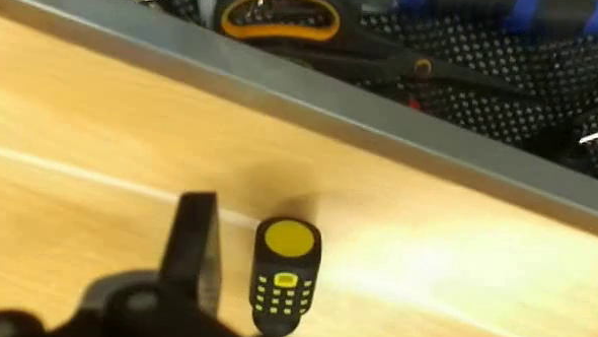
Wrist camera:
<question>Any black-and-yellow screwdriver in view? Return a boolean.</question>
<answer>true</answer>
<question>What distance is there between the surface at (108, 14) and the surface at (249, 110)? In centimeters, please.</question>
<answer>7.7 centimeters</answer>
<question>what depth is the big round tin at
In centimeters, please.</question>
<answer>not found</answer>
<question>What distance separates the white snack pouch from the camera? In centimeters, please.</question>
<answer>white snack pouch not found</answer>
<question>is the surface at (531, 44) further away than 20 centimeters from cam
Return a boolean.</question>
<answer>true</answer>
